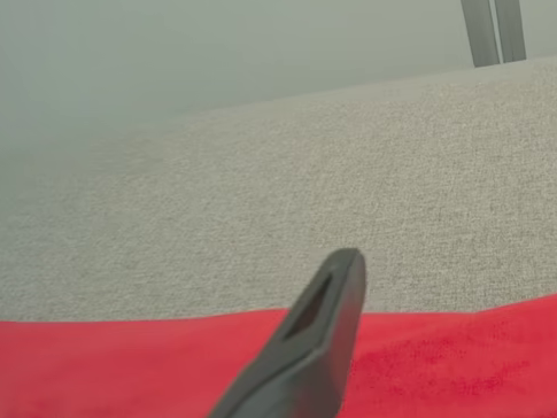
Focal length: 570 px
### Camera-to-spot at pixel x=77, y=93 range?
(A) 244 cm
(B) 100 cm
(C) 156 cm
(B) 100 cm

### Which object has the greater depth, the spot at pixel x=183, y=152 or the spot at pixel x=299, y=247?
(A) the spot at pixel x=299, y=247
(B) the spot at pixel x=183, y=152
(B) the spot at pixel x=183, y=152

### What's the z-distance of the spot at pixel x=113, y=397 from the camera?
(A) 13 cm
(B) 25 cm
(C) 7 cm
(B) 25 cm

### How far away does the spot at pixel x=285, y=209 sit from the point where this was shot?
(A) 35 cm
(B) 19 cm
(A) 35 cm

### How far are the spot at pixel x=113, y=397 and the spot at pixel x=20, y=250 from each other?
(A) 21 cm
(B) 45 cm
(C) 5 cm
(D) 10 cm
(A) 21 cm

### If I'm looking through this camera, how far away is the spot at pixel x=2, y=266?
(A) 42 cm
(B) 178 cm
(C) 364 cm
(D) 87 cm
(A) 42 cm

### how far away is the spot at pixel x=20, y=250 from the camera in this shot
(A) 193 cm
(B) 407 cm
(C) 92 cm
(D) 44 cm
(D) 44 cm

